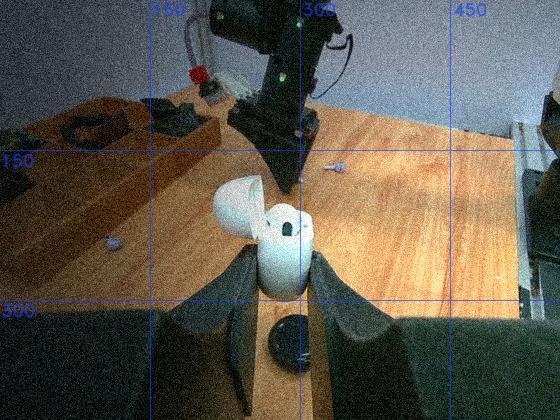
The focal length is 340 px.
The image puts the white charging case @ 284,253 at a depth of 11.6 centimeters.
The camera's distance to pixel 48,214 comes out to 41.9 centimeters.
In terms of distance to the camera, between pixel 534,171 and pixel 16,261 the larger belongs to pixel 534,171.
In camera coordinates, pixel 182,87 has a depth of 85.9 centimeters.
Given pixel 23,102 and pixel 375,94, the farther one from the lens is pixel 375,94.
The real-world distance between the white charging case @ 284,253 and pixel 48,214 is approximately 42.2 centimeters.
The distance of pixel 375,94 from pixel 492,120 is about 24.2 centimeters.
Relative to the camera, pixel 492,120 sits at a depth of 68.4 centimeters.
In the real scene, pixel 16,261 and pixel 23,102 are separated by 35.8 centimeters, point to point.
